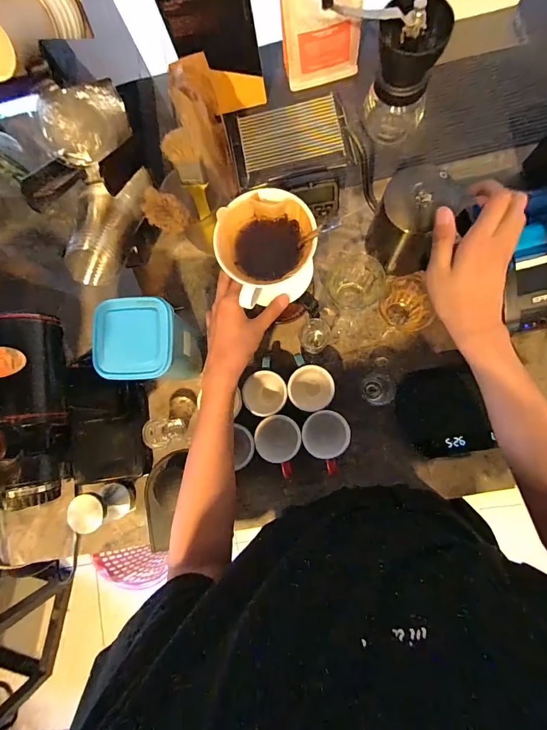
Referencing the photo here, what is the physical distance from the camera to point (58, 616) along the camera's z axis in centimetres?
133.6

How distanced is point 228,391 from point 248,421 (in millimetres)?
95

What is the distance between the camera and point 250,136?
0.563m

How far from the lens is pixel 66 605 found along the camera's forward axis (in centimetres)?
135.6

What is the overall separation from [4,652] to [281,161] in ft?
5.721

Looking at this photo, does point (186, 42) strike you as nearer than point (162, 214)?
No

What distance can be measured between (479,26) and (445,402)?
641 mm

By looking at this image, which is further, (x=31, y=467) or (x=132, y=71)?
(x=132, y=71)

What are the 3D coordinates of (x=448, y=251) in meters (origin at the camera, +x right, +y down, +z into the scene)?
(0.177, -0.114, 0.363)

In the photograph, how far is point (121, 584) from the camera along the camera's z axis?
108.8 centimetres

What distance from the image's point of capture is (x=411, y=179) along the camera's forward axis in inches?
17.19

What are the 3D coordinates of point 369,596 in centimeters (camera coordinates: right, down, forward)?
(12.7, 30.7, 47.9)

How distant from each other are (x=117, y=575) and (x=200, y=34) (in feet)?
4.319

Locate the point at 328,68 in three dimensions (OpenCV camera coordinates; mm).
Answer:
(89, -475, 579)

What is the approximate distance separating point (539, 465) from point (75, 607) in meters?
1.661

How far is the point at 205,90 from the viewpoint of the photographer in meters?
0.549

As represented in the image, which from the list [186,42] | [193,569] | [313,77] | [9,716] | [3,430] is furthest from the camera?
[9,716]

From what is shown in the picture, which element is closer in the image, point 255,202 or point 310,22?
point 255,202

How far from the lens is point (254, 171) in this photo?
57.7cm

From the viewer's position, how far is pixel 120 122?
1.545ft

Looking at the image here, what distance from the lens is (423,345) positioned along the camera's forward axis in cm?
53.6

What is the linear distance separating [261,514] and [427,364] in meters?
0.340

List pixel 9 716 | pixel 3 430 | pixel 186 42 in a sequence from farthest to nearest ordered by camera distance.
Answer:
pixel 9 716 > pixel 186 42 > pixel 3 430
